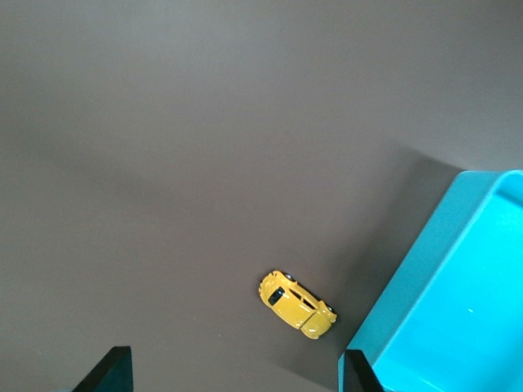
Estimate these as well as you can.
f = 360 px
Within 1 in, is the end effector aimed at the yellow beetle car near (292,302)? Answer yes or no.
no
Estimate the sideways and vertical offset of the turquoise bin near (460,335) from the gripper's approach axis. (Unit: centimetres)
right 27.0 cm and down 11.9 cm
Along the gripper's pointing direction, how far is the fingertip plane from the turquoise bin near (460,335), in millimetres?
291 mm
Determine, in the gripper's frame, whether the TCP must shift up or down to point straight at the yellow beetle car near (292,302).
down
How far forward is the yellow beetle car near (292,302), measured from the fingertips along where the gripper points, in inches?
10.7 in
